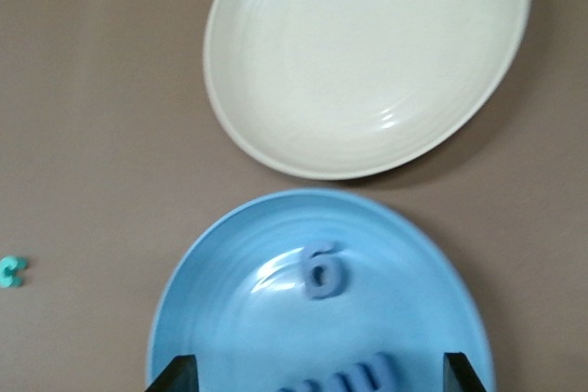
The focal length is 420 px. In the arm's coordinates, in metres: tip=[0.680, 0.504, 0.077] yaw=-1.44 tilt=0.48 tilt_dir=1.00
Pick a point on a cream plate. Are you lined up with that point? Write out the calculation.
Cream plate: pixel (352, 56)
Where the gripper would land: (375, 338)
Gap right in the picture: about -0.009 m
Gap up in the picture: about 0.169 m
Picture right, in the arm's axes = (cos(yaw), sin(yaw)) = (cos(-1.44), sin(-1.44)) = (0.130, -0.991)
Picture up, in the arm's axes = (-sin(yaw), cos(yaw)) = (0.991, 0.130)
Move = gap right * picture right + gap up * picture up = -0.009 * (0.130, -0.991) + 0.169 * (0.991, 0.130) = (0.166, 0.031) m
Goal = tip + move = (0.680, 0.504) + (0.166, 0.031) = (0.846, 0.535) m
Length of the move = sqrt(0.166^2 + 0.031^2) = 0.169 m
Lined up (within 0.02 m)? 0.169 >= 0.02, so no
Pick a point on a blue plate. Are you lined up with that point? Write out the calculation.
Blue plate: pixel (251, 303)
Where the gripper would land: (375, 338)
Gap right in the picture: about -0.077 m
Gap up in the picture: about 0.018 m
Picture right, in the arm's axes = (cos(yaw), sin(yaw)) = (cos(-1.44), sin(-1.44)) = (0.130, -0.991)
Picture up, in the arm's axes = (-sin(yaw), cos(yaw)) = (0.991, 0.130)
Move = gap right * picture right + gap up * picture up = -0.077 * (0.130, -0.991) + 0.018 * (0.991, 0.130) = (0.008, 0.079) m
Goal = tip + move = (0.680, 0.504) + (0.008, 0.079) = (0.688, 0.583) m
Length of the move = sqrt(0.008^2 + 0.079^2) = 0.079 m
Lined up (within 0.02 m)? 0.079 >= 0.02, so no
